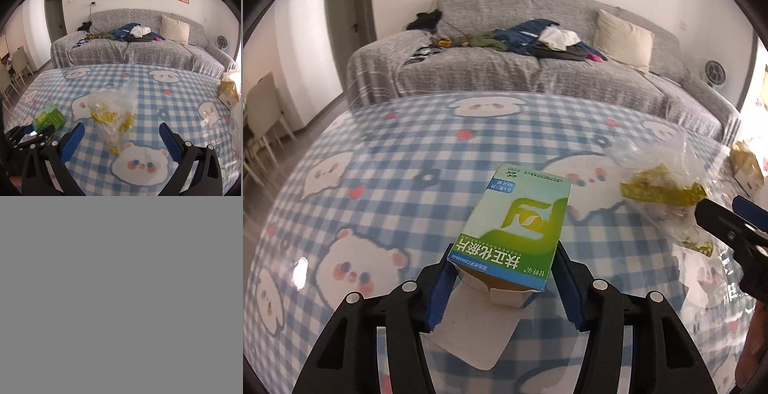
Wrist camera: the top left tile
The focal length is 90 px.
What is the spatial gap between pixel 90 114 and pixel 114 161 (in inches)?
4.51

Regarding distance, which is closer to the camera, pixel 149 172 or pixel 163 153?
pixel 149 172

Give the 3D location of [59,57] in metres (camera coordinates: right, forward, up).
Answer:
(-0.734, 0.816, 0.477)

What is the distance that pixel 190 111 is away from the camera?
189 mm

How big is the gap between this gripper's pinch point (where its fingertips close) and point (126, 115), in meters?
0.016

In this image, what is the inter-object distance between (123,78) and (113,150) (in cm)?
21.8

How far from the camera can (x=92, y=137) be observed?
16.6 cm

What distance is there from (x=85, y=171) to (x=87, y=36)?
4.714 ft

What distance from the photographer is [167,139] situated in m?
0.083

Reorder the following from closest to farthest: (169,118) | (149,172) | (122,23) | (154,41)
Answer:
1. (149,172)
2. (169,118)
3. (154,41)
4. (122,23)

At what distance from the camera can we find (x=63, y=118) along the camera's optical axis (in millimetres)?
176

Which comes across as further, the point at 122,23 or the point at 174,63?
the point at 122,23

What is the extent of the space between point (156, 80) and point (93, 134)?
0.233m

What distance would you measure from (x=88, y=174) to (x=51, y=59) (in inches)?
48.85

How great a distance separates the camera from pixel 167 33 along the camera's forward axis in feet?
2.934

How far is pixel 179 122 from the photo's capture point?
17.6cm

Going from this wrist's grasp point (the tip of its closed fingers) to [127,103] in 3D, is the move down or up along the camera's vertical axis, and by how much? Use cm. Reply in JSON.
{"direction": "up", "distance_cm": 2.8}

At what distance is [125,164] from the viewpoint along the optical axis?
0.129 m

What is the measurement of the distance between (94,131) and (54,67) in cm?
115.6

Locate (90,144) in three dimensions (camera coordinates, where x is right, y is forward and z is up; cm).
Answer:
(-6.2, 15.6, -8.9)

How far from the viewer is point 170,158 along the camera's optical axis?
12.8cm

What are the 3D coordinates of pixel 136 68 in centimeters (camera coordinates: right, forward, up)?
(5.0, 32.7, 11.1)

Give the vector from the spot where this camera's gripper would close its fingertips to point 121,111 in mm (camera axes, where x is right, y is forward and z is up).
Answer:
(-4, 9, 17)

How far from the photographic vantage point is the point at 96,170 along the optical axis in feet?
0.395

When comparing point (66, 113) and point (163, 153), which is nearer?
point (163, 153)

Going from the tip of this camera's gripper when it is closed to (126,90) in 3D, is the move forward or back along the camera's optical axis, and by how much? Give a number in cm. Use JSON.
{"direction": "forward", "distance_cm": 2.6}

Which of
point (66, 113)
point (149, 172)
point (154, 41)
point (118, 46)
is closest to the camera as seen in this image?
point (149, 172)
